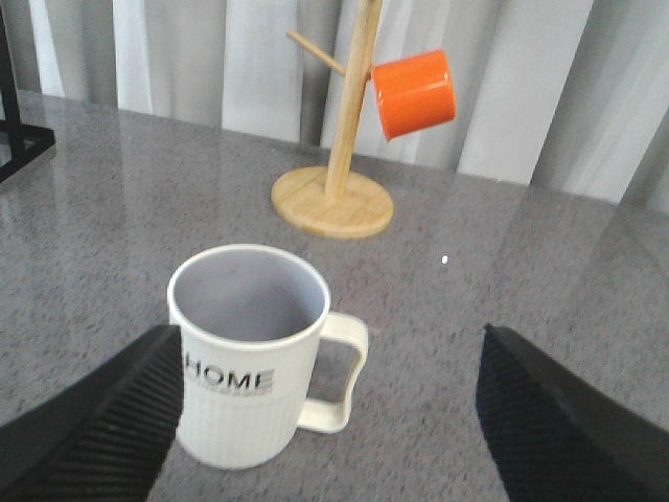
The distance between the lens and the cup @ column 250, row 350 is 9.3 inches.
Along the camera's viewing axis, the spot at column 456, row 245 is 20.6 inches out.
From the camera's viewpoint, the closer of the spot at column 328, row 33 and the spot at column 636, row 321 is the spot at column 636, row 321.
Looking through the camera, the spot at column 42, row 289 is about 15.0 inches away.
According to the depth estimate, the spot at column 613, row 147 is 24.9 inches from the camera.
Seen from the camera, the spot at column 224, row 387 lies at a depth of 9.9 inches.
